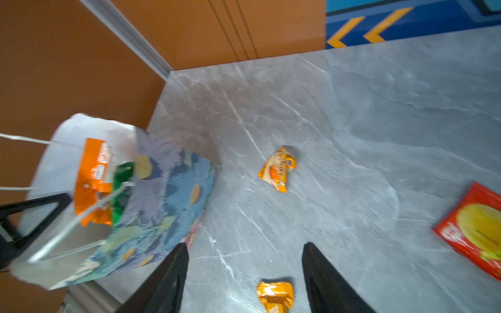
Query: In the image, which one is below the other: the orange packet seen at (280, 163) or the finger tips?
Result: the finger tips
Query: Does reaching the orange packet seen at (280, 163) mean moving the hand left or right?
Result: right
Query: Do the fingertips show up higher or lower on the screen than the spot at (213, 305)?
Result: higher
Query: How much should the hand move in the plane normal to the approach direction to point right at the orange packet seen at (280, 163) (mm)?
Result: right: 75 and down: 100
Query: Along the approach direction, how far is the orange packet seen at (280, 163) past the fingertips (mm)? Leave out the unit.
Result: 268
